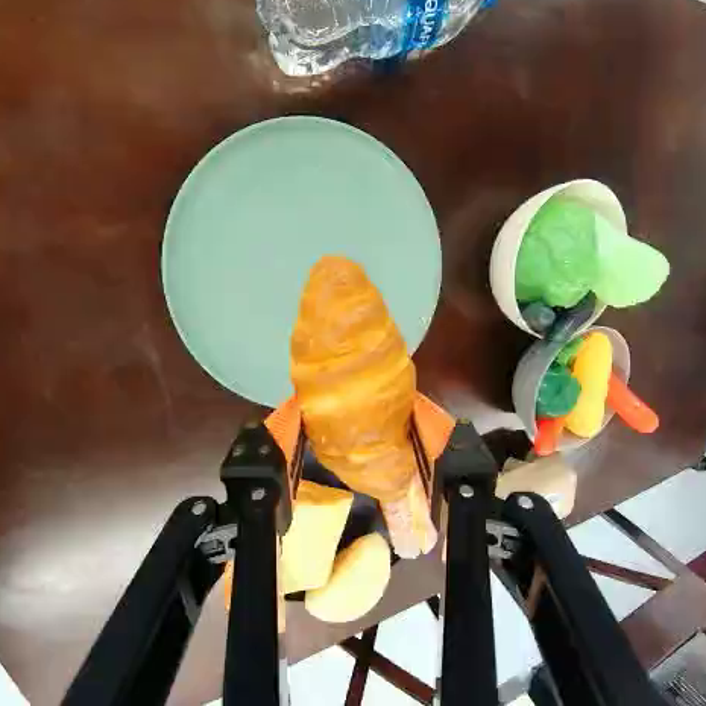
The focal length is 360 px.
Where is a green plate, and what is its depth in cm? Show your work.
Location: (293, 190)
Opposite edges: (168, 303), (427, 200)
Size in the image = sqrt((427 - 168)^2 + (303 - 200)^2) = 279 px
True size: about 24.5 cm
Depth = focal length * true size / size in the image = 360 * 24.5 / 279 = 31.6 cm
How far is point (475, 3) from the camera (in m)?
0.28
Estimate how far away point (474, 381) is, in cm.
45.7
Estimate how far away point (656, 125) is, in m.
0.45
